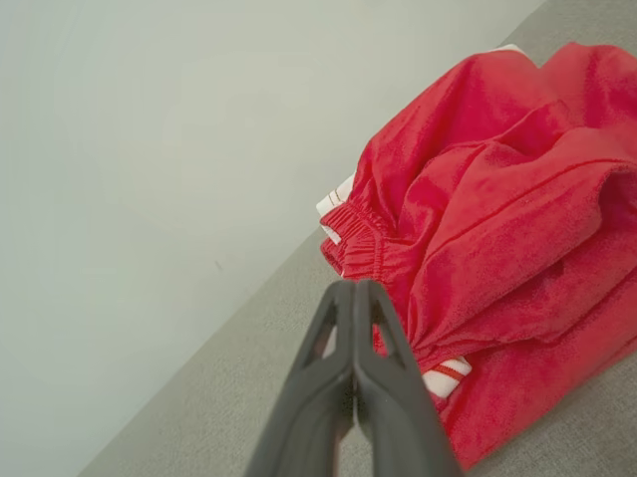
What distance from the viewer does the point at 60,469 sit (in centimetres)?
79.6

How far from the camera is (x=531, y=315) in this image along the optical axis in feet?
0.572

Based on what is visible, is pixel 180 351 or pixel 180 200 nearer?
pixel 180 200

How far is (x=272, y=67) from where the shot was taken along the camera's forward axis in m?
0.565

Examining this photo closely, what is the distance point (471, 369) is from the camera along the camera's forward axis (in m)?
0.201

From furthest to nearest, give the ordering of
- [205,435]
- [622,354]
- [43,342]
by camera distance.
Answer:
[43,342]
[205,435]
[622,354]

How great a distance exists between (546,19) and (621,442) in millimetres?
371

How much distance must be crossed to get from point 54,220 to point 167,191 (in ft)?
0.462

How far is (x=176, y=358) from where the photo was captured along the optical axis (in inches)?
28.60

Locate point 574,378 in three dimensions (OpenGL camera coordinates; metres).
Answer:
(0.096, -0.053, -0.173)

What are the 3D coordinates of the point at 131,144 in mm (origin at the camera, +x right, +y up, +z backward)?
(-216, 109, -591)

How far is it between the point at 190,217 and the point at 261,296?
0.195 m

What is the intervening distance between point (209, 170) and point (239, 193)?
0.045 metres

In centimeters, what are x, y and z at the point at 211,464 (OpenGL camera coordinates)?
(-7.6, -16.4, -35.8)

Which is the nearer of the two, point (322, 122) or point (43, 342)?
point (322, 122)

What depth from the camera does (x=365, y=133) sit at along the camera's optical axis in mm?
606

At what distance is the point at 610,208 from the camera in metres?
0.162

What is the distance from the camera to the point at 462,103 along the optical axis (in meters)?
0.240

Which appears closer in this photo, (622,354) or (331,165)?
(622,354)

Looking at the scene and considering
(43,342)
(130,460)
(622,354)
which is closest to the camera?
(622,354)

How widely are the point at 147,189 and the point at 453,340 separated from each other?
50.7cm

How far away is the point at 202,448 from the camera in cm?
38.4

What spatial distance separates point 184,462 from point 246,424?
8.4 cm
